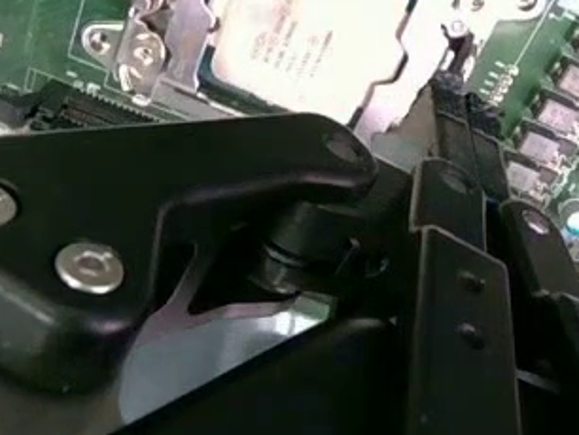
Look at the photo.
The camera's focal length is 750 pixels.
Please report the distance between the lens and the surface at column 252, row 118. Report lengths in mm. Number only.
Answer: 109
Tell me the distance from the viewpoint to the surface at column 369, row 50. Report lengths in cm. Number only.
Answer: 18.4
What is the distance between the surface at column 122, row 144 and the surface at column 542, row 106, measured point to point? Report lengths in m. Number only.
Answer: 0.131
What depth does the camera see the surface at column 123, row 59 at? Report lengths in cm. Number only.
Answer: 19.7
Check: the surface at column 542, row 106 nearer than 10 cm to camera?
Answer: No.
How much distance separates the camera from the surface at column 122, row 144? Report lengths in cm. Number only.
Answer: 9.2
